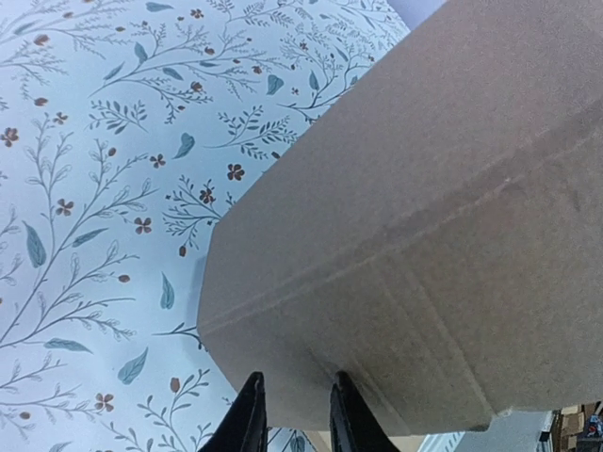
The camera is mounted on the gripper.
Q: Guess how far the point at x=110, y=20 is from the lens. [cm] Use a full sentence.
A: The z-distance from the camera to the point at x=110, y=20 is 24.0 centimetres.
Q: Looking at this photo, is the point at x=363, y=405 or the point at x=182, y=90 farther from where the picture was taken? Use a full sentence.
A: Between the point at x=363, y=405 and the point at x=182, y=90, the more distant from the lens is the point at x=182, y=90.
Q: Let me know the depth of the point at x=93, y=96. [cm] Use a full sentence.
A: The point at x=93, y=96 has a depth from the camera of 21.9 centimetres.
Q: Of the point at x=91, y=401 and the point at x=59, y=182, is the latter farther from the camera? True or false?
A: true
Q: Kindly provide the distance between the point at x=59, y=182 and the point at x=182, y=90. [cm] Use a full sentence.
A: The distance from the point at x=59, y=182 to the point at x=182, y=90 is 13.7 centimetres.
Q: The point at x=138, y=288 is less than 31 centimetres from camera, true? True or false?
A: true
